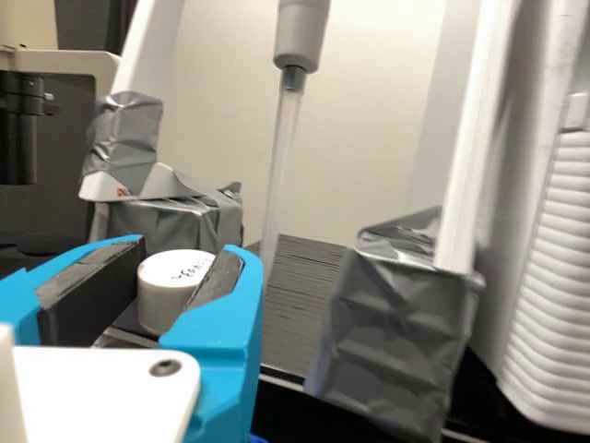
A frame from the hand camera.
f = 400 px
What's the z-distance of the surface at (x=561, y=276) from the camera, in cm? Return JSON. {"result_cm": 21.5}
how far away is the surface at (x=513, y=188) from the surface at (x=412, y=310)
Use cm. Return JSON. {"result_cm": 11.0}
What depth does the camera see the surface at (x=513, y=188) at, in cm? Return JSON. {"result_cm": 27.6}
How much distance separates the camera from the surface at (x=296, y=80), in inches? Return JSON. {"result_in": 11.0}
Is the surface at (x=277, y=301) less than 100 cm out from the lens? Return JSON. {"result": true}
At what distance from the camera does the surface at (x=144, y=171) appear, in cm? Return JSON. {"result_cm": 35.6}
